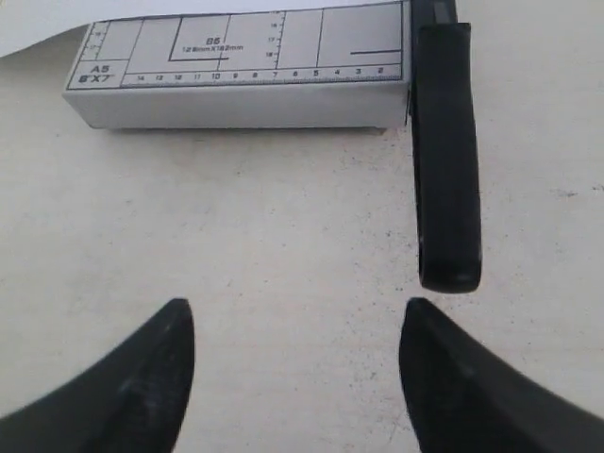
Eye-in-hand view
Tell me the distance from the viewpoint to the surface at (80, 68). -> The camera is 252 mm from the surface at (80, 68).
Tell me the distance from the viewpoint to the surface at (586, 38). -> The camera is 254 mm from the surface at (586, 38).
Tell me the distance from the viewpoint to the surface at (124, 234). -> The camera is 242 mm from the surface at (124, 234).
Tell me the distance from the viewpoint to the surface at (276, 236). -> The camera is 228 mm from the surface at (276, 236).
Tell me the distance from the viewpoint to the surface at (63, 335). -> The camera is 221 mm from the surface at (63, 335).
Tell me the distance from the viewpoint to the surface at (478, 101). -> The camera is 246 mm from the surface at (478, 101).
